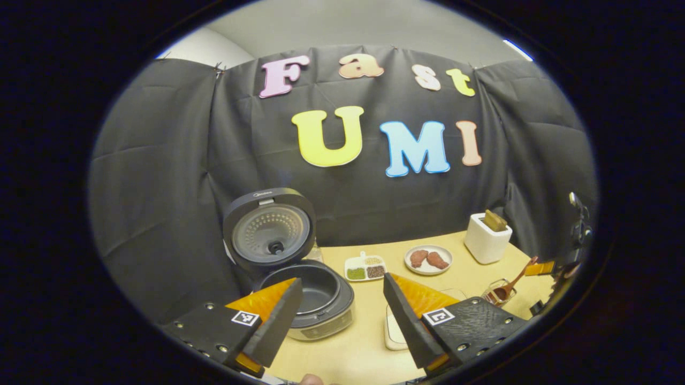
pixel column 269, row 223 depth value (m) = 0.40
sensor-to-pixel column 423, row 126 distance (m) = 0.77
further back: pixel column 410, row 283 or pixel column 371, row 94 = pixel column 371, row 94
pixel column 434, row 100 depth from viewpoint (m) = 0.70
